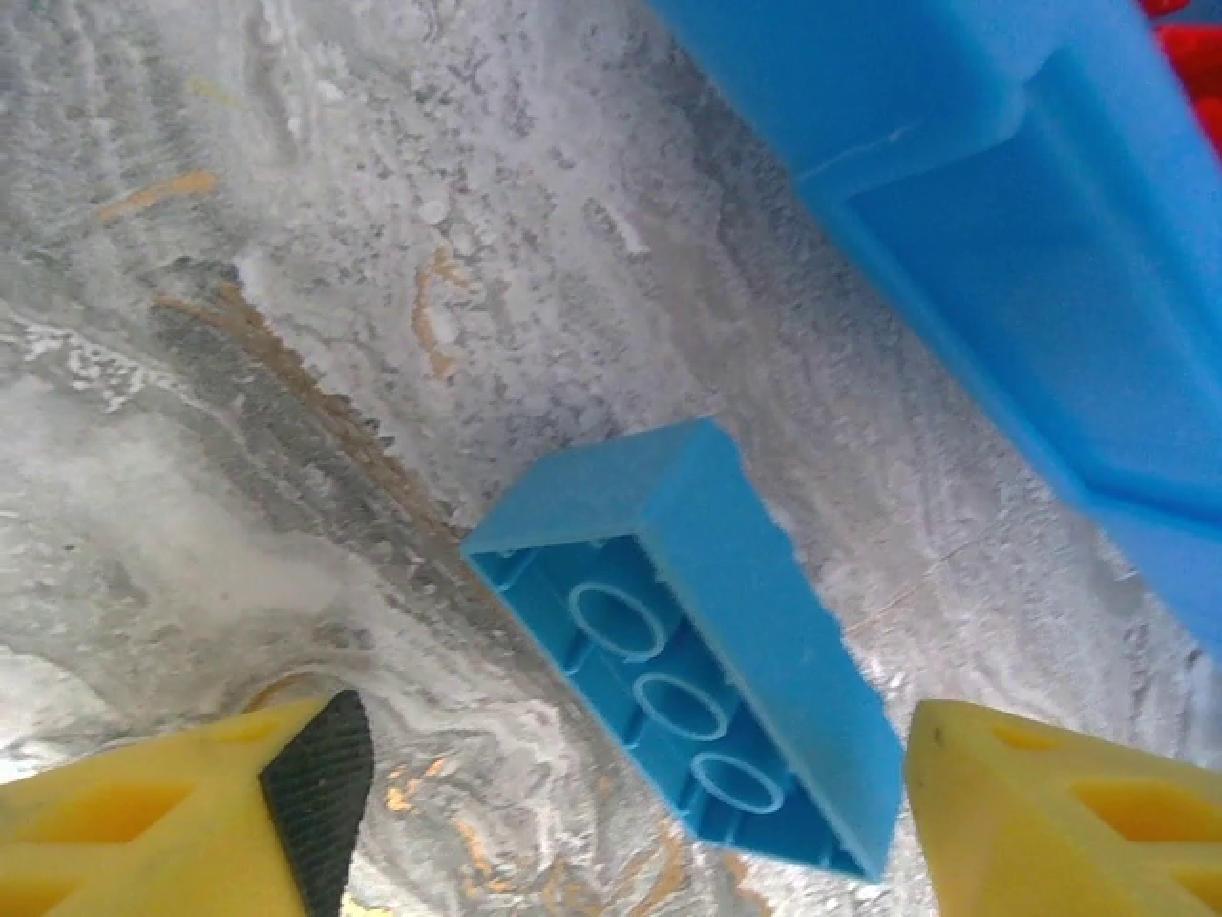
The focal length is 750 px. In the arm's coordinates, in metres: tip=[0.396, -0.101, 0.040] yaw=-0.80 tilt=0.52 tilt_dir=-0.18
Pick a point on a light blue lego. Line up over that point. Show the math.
Light blue lego: at (655, 648)
Spot straight below the gripper: (592, 698)
Offset right in the picture: about 0.002 m
Offset up in the picture: about 0.012 m
Picture right, in the arm's axes = (cos(yaw), sin(yaw)) = (cos(-0.80), sin(-0.80)) = (0.697, -0.717)
Picture up, in the arm's axes = (-sin(yaw), cos(yaw)) = (0.717, 0.697)
Move = offset right * picture right + offset up * picture up = 0.002 * (0.697, -0.717) + 0.012 * (0.717, 0.697) = (0.010, 0.007) m
Target = tip + move = (0.396, -0.101) + (0.010, 0.007) = (0.406, -0.094) m
Length of the move = sqrt(0.010^2 + 0.007^2) = 0.012 m
Already lined up (within 0.02 m)? 0.012 < 0.02, so yes
